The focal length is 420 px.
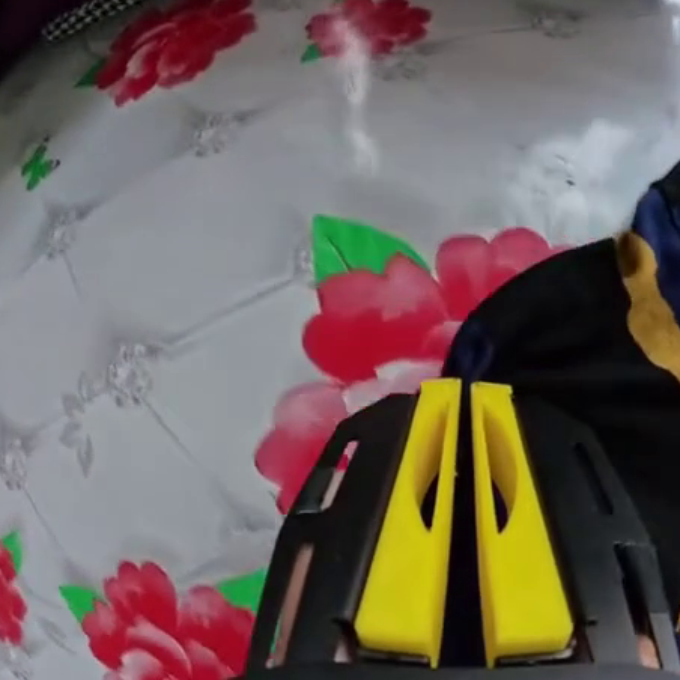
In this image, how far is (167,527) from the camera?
17.3 centimetres

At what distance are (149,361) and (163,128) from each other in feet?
0.447

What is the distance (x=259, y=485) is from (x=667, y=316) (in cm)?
18.7

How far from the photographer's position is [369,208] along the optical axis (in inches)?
7.27

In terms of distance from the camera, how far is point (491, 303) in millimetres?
160

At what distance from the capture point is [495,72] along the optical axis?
0.193 m

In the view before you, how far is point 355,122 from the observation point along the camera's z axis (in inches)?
7.85

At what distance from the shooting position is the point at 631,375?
137mm

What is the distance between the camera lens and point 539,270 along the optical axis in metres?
0.160

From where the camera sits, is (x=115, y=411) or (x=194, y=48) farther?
(x=194, y=48)

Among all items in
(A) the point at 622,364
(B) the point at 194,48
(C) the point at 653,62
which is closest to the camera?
(A) the point at 622,364

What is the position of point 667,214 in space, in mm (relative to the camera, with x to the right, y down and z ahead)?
(151, -66, 157)

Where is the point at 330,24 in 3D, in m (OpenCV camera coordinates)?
(-0.019, -0.191, 0.226)

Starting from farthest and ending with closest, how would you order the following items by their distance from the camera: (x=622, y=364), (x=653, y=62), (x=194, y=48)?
(x=194, y=48)
(x=653, y=62)
(x=622, y=364)

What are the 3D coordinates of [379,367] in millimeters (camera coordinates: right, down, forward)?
(15, 11, 166)

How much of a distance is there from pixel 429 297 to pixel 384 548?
0.115 meters

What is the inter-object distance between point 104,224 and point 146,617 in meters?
0.196

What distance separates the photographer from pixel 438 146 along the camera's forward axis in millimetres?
186

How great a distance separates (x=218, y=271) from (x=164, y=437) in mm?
76

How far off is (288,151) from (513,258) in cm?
12.1

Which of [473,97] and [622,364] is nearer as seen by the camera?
[622,364]

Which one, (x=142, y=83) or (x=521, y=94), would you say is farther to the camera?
(x=142, y=83)

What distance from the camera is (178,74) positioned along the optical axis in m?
0.242
